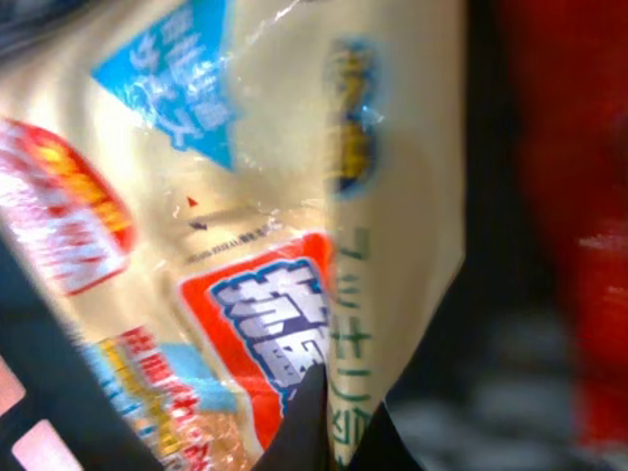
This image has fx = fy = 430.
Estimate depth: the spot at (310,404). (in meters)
The spot at (310,404) sits about 0.075 meters away.
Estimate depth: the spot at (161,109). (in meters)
The spot at (161,109) sits about 0.119 meters away.
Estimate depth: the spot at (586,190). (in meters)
The spot at (586,190) sits about 0.114 meters away.
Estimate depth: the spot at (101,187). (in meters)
The spot at (101,187) sits about 0.132 meters away.
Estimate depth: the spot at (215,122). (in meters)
The spot at (215,122) sits about 0.116 meters away.
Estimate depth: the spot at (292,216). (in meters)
The spot at (292,216) sits about 0.117 meters away.
